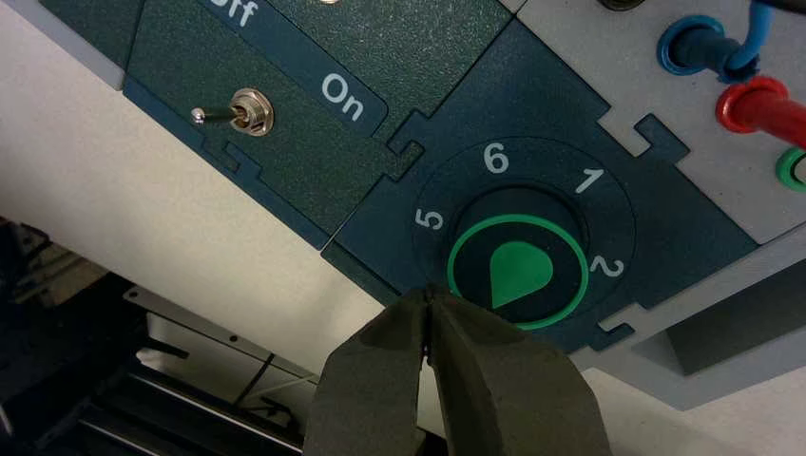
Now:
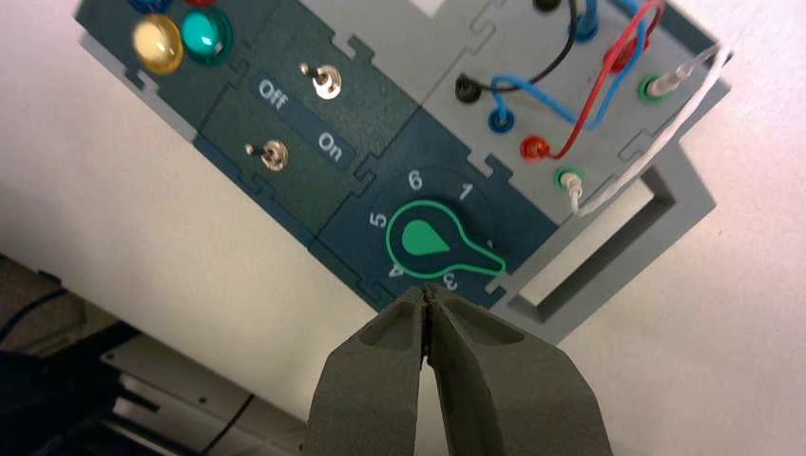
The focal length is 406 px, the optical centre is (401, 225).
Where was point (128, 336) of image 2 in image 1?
hidden
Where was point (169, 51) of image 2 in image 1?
out of view
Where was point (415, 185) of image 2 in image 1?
[496, 167]
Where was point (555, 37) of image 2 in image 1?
out of view
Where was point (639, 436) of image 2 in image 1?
[749, 436]
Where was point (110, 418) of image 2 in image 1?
[139, 371]
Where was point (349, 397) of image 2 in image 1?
on the gripper
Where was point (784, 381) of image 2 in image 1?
out of view
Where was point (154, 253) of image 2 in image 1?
[139, 208]
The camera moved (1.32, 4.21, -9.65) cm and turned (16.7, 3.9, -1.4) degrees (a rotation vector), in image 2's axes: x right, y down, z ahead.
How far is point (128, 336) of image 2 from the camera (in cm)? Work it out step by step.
Same point in image 1: hidden, so can't triangulate
Depth by eye: about 57.1 cm
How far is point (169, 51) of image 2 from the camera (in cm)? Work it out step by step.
Same point in image 1: out of view, so can't triangulate
Depth by eye: about 23.7 cm
